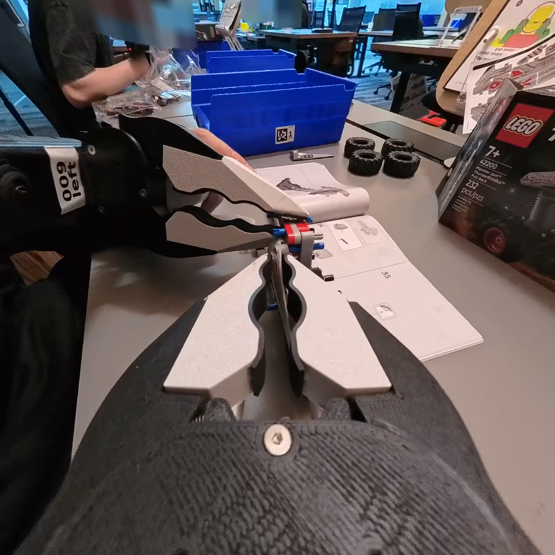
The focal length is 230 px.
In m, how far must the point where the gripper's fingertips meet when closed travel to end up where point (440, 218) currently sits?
0.275

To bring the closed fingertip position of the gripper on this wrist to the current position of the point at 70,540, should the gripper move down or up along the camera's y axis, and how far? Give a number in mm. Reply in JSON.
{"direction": "down", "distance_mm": 57}

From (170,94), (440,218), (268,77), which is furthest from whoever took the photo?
(170,94)

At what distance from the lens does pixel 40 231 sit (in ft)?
0.800

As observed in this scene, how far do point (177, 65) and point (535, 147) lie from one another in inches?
41.96

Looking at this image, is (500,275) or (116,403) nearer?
(116,403)

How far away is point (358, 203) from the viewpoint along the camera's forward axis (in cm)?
31.0

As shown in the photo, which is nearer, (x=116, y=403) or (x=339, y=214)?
(x=116, y=403)

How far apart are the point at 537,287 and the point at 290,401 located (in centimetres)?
27.5

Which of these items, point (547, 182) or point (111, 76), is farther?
point (111, 76)

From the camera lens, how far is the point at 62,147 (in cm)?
14.5

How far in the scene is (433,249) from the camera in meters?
0.277

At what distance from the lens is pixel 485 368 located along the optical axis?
18.2cm

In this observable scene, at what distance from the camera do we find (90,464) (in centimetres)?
4.9

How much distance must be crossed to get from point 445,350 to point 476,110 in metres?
0.345

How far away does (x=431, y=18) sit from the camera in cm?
407.8

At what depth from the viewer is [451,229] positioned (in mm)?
301

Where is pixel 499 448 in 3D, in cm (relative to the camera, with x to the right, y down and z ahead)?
(14.1, 10.9, 14.8)

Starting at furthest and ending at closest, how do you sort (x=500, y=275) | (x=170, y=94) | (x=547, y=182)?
(x=170, y=94), (x=500, y=275), (x=547, y=182)

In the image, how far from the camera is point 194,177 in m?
0.153

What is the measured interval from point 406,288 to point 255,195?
0.595 ft

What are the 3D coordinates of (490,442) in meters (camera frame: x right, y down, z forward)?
(0.138, 0.106, 0.150)

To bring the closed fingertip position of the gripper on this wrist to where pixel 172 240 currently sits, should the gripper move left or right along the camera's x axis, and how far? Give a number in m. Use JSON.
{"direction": "left", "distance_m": 0.080}

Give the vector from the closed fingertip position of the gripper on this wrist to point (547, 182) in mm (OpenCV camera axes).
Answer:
(245, -72, 59)

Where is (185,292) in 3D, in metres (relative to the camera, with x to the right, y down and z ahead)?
(-0.092, 0.016, 0.234)

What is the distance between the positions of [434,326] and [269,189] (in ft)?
0.606

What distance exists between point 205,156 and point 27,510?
283 millimetres
